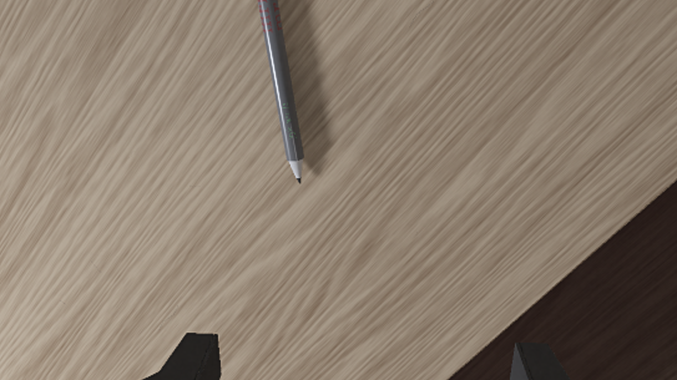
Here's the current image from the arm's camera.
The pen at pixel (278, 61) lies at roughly 20.6cm from the camera.
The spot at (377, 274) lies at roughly 24.8cm from the camera.
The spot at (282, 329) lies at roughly 26.4cm from the camera.
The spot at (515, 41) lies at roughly 20.4cm from the camera.
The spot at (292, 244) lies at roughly 24.5cm from the camera.
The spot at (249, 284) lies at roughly 25.5cm from the camera.
